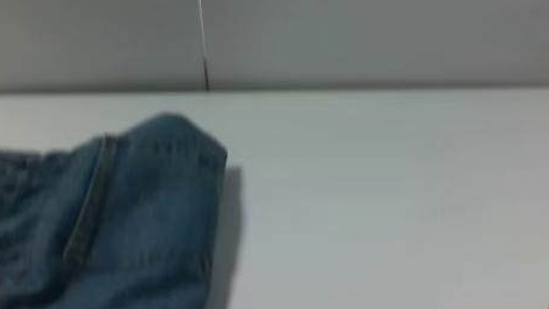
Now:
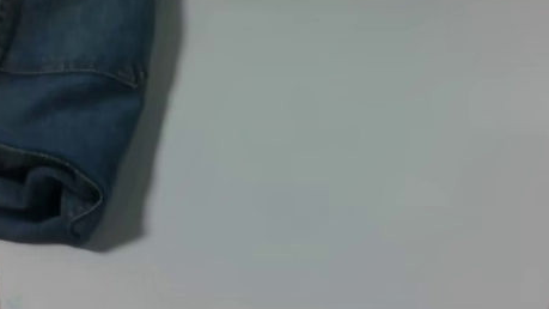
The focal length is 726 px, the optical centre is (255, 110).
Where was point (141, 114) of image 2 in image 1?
[207, 300]
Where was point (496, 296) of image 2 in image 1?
out of view
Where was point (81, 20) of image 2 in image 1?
[154, 216]
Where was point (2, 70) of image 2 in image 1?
[86, 264]
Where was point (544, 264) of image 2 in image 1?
out of view
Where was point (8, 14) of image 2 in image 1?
[92, 214]
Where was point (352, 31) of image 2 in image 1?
[395, 216]
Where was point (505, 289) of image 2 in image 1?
out of view
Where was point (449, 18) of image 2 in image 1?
[485, 201]
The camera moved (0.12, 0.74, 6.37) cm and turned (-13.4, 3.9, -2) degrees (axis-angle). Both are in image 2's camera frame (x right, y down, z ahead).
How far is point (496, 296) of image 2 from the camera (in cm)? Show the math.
Match in image 1: out of view, so can't triangulate
Depth: about 40.8 cm
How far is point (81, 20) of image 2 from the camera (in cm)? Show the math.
Match in image 1: (154, 216)
Lens distortion: small
Corrected for the turn = (154, 216) rotated by (13.4, -3.9, 2) degrees = (103, 41)
Parallax in x = 103 - 81 = 22 px
Pixels from centre = 103 - 255 = -152 px
Depth = (focal length * move right - pixels from centre * move ahead) / parallax = (726 * 0.12 - (-152) * 6.37) / 22 = (87.12 - (-968.24)) / 22 = 1055.36 / 22 = 48.0 cm
